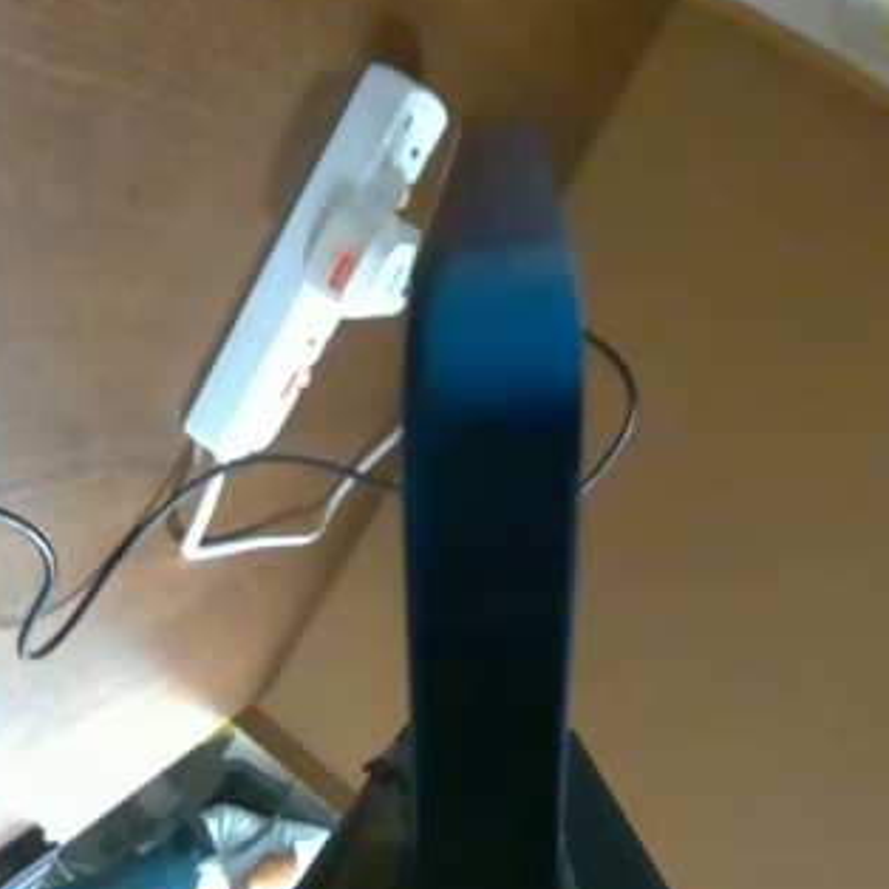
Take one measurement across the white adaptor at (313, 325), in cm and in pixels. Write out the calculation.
Actual span ≈ 21.0 cm
Endpoints: (248, 454), (432, 93)
Span in the image = √((432 - 248)² + (454 - 93)²) = 405 px
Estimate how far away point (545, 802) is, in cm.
6.3
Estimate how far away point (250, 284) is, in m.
0.438
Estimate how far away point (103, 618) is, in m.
0.514
